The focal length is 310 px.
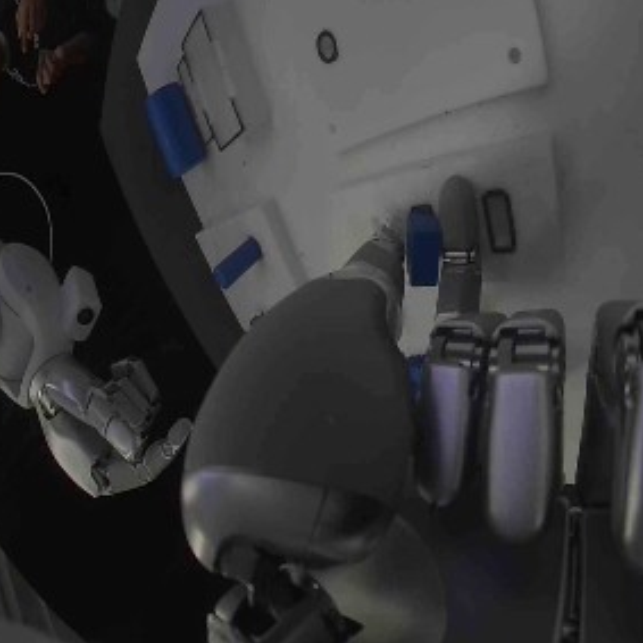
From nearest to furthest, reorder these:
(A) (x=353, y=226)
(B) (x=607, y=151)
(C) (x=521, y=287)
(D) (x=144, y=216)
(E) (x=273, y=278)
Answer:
1. (B) (x=607, y=151)
2. (C) (x=521, y=287)
3. (A) (x=353, y=226)
4. (E) (x=273, y=278)
5. (D) (x=144, y=216)

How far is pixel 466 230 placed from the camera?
0.102 meters

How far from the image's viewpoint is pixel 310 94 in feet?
0.432

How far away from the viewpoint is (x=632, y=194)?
6.5cm

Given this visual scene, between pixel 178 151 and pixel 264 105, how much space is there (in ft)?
0.312

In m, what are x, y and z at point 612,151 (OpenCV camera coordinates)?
(0.095, -0.046, 0.064)

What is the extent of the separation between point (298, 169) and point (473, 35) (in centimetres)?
12.0

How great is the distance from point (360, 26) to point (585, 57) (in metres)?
0.084

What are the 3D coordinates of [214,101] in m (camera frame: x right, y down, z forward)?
(-0.072, -0.106, 0.171)

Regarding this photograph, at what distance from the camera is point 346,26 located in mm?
101

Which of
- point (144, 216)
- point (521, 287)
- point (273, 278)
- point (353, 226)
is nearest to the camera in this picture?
point (521, 287)

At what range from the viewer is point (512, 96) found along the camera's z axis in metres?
0.081

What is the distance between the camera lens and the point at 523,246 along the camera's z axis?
0.330 ft

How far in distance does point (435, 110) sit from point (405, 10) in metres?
0.032

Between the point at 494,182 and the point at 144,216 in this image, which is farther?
the point at 144,216

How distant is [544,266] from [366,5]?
109 mm

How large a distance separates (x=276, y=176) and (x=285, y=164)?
0.045ft

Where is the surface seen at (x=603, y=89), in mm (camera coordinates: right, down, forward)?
(86, -60, 57)

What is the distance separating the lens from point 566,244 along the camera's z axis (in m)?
0.092

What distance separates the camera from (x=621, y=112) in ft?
0.183

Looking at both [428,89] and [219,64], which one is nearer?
[428,89]

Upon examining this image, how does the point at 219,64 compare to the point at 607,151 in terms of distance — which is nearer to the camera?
the point at 607,151

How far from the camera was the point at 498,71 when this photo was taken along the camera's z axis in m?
0.074
